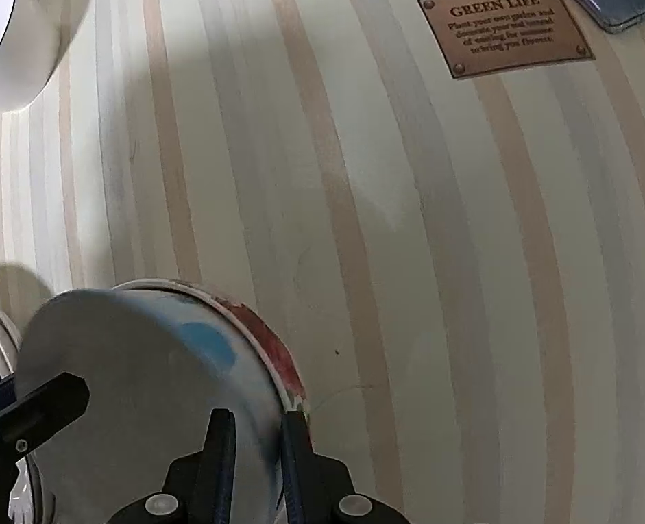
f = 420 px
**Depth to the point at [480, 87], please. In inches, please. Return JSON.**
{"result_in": 6.1}

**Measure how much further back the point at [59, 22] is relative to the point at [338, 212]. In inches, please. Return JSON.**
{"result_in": 2.5}

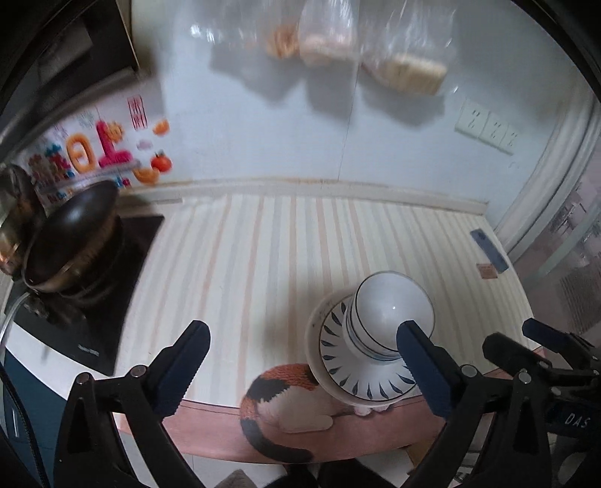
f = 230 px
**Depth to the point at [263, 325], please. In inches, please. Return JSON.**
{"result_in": 14.0}

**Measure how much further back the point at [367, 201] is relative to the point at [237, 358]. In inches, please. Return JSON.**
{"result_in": 9.6}

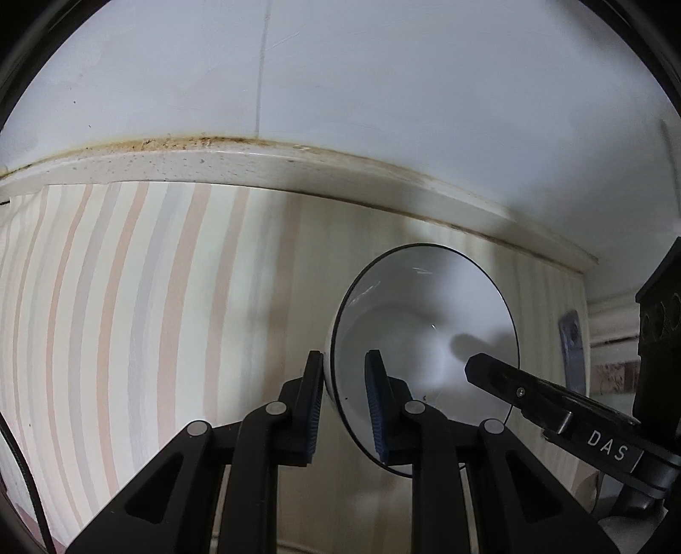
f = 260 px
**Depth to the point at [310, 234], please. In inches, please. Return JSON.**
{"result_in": 7.8}

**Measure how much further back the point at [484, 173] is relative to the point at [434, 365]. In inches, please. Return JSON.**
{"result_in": 1.4}

